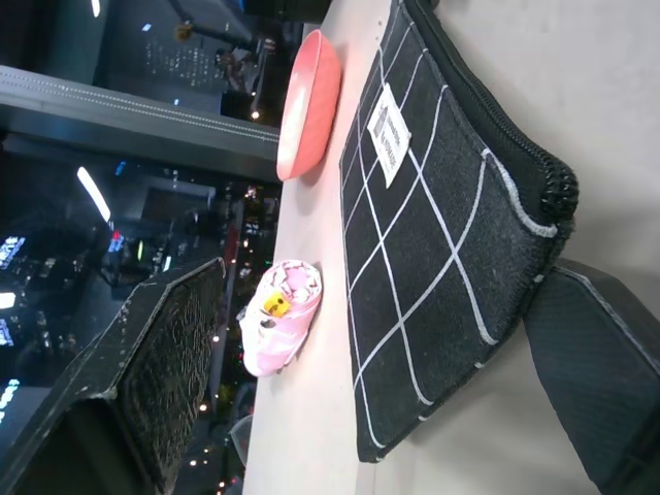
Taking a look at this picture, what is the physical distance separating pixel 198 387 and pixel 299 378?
33.3 cm

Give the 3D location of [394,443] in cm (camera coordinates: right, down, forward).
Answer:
(2.1, 6.3, 13.1)

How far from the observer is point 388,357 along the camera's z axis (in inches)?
5.49

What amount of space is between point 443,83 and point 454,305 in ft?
0.230

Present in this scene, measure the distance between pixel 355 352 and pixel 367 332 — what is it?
0.020 m

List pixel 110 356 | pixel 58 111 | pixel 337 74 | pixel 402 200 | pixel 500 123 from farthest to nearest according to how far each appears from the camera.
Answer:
1. pixel 58 111
2. pixel 337 74
3. pixel 402 200
4. pixel 500 123
5. pixel 110 356

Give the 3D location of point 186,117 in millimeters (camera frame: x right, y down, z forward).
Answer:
(-308, -281, 871)

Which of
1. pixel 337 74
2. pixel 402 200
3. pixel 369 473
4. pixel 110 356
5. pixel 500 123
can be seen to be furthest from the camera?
pixel 337 74

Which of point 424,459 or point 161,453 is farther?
point 424,459

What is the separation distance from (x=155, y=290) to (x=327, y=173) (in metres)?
0.353

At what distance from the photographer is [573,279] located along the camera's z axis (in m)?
0.073

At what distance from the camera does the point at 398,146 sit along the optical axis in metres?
0.162

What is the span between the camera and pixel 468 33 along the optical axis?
194 mm

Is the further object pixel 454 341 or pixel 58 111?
pixel 58 111

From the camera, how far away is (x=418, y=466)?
0.537ft

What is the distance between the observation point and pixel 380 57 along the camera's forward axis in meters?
0.201

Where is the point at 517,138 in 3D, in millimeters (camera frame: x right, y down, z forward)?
(39, -23, 85)

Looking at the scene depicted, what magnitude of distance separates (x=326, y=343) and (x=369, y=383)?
189 mm

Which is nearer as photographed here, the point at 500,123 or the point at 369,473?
the point at 500,123

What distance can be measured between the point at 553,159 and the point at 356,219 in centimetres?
13.4

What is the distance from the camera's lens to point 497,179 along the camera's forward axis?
87mm

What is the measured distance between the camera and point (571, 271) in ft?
0.247

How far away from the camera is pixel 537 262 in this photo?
3.01 inches
